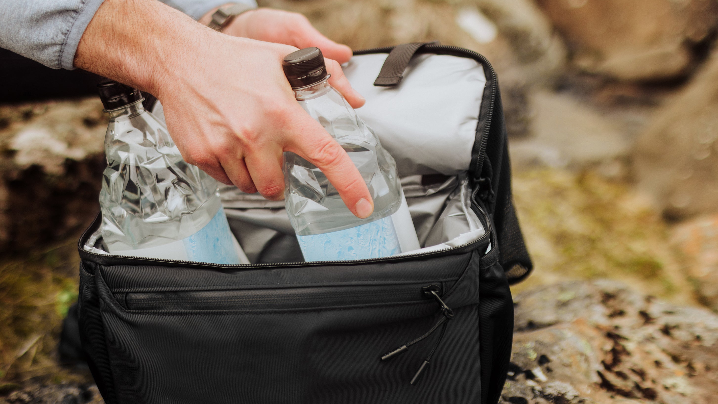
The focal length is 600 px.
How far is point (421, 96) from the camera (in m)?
0.48
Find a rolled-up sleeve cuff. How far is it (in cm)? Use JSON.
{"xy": [86, 18], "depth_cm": 38.8}
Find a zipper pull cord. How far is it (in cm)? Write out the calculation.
Position in the image: (438, 324)
Endpoints: (409, 382), (438, 286)
Size in the image = sqrt((438 - 409)**2 + (382 - 286)**2) = 100 px
Physical size ~ 6.3 cm
Depth = focal length * physical size / size in the image = 600 * 6.3 / 100 = 37.8 cm
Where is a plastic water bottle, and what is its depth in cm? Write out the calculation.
Position in the image: (318, 192)
Endpoints: (302, 49), (366, 258)
Size in the image = sqrt((366 - 302)**2 + (258 - 49)**2) = 219 px
Physical size ~ 16.4 cm
Depth = focal length * physical size / size in the image = 600 * 16.4 / 219 = 44.9 cm
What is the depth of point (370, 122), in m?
0.48
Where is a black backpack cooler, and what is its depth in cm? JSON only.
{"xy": [327, 321], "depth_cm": 38.2}
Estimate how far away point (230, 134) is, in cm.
37.9
